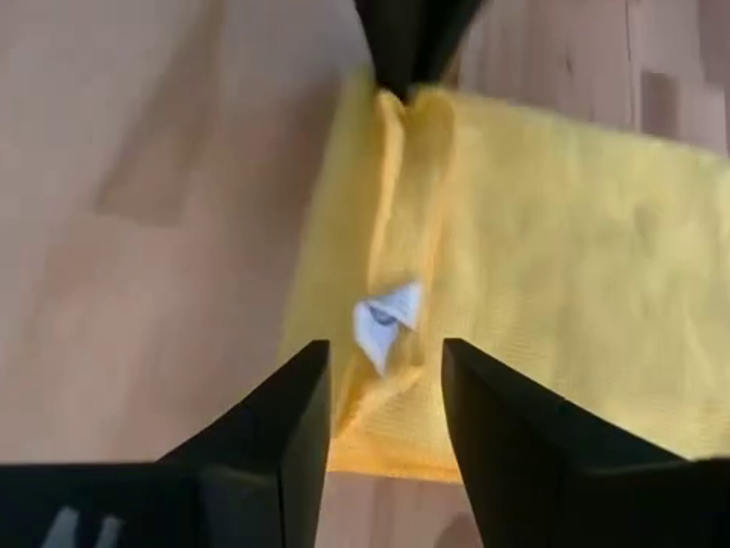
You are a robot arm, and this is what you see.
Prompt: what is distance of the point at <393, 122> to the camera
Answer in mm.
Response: 188 millimetres

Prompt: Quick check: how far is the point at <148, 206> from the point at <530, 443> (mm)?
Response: 148 millimetres

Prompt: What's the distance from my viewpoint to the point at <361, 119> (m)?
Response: 0.192 metres

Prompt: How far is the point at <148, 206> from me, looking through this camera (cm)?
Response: 16.9 centimetres

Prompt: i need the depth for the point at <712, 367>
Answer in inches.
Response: 7.7 inches

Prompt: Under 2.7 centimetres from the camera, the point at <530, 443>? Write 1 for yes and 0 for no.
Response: 0

